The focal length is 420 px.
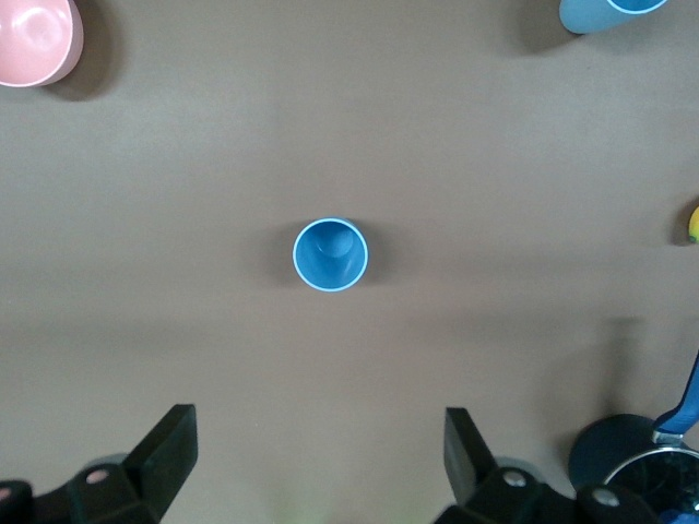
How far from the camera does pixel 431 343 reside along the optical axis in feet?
1.905

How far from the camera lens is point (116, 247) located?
55.1 cm

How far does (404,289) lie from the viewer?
0.563 metres

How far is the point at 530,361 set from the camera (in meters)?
0.587

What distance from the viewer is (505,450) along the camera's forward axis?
2.033 feet

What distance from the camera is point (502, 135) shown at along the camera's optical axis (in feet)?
1.696

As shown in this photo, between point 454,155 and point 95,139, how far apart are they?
446 millimetres

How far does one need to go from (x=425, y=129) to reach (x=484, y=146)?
0.076 meters

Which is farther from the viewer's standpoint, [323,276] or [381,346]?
[381,346]

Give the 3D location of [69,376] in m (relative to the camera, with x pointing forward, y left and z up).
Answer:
(0.595, 0.402, -0.160)

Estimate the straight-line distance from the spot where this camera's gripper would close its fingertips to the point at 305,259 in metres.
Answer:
0.342

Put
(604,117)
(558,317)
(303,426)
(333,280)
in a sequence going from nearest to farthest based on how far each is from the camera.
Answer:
(333,280), (604,117), (558,317), (303,426)

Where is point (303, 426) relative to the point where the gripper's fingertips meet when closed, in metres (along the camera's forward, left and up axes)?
(0.447, 0.061, -0.176)

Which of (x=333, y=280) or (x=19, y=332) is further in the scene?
(x=19, y=332)

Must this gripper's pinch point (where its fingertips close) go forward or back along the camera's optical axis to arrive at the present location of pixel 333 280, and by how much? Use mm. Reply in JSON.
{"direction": "forward", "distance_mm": 315}

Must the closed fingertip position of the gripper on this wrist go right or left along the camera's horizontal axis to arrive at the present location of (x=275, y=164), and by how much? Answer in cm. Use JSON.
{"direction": "left", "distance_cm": 8.4}

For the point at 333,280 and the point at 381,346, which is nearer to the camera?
the point at 333,280

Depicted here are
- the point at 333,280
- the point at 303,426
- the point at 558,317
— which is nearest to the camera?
the point at 333,280

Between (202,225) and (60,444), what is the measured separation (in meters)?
0.406

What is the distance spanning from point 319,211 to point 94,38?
33.2 centimetres

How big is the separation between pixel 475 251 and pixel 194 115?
1.284 feet

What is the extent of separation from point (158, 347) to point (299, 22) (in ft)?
1.505

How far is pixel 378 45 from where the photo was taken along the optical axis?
49.4 cm

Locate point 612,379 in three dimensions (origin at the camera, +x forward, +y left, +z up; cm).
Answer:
(59.3, -36.8, -16.4)

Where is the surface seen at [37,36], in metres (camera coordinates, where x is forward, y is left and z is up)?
(0.491, 0.368, 0.266)

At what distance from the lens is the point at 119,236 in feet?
1.797

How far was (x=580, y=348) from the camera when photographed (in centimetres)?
58.2
